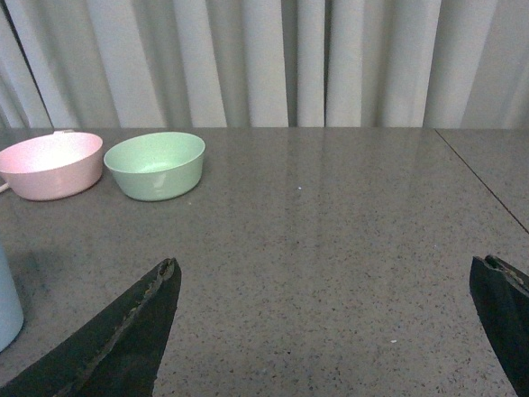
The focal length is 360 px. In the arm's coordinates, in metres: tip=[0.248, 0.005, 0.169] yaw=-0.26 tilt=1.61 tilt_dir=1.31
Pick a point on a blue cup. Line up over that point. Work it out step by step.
Blue cup: pixel (9, 310)
Going straight down, the gripper lands: below the picture
Gap right in the picture ≈ -0.203 m
Gap up in the picture ≈ 0.099 m
Picture right, in the arm's axes = (cos(yaw), sin(yaw)) = (cos(-0.26), sin(-0.26)) = (0.966, -0.257)
Picture up, in the arm's axes = (-sin(yaw), cos(yaw)) = (0.257, 0.966)
Move = gap right × picture right + gap up × picture up = -0.203 × (0.966, -0.257) + 0.099 × (0.257, 0.966) = (-0.171, 0.148) m
New position = tip + move = (0.248, 0.005) + (-0.171, 0.148) = (0.077, 0.153) m
Distance to move = √((-0.171)² + 0.148²) = 0.226 m
Lined up before moving (within 0.02 m)? 0.226 ≥ 0.02, so no
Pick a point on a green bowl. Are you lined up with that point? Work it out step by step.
Green bowl: pixel (153, 178)
Going straight down, the gripper lands: below the picture
Gap right in the picture ≈ -0.158 m
Gap up in the picture ≈ 0.275 m
Picture right, in the arm's axes = (cos(yaw), sin(yaw)) = (cos(-0.26), sin(-0.26)) = (0.966, -0.257)
Picture up, in the arm's axes = (-sin(yaw), cos(yaw)) = (0.257, 0.966)
Move = gap right × picture right + gap up × picture up = -0.158 × (0.966, -0.257) + 0.275 × (0.257, 0.966) = (-0.082, 0.306) m
New position = tip + move = (0.248, 0.005) + (-0.082, 0.306) = (0.166, 0.311) m
Distance to move = √((-0.082)² + 0.306²) = 0.317 m
Lined up (within 0.02 m)? 0.317 ≥ 0.02, so no
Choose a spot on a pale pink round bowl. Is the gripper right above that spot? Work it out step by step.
Pale pink round bowl: pixel (59, 170)
Going straight down, the gripper lands: below the picture
Gap right in the picture ≈ -0.270 m
Gap up in the picture ≈ 0.289 m
Picture right, in the arm's axes = (cos(yaw), sin(yaw)) = (cos(-0.26), sin(-0.26)) = (0.966, -0.257)
Picture up, in the arm's axes = (-sin(yaw), cos(yaw)) = (0.257, 0.966)
Move = gap right × picture right + gap up × picture up = -0.270 × (0.966, -0.257) + 0.289 × (0.257, 0.966) = (-0.187, 0.349) m
New position = tip + move = (0.248, 0.005) + (-0.187, 0.349) = (0.061, 0.354) m
Distance to move = √((-0.187)² + 0.349²) = 0.396 m
Lined up (within 0.02 m)? 0.396 ≥ 0.02, so no
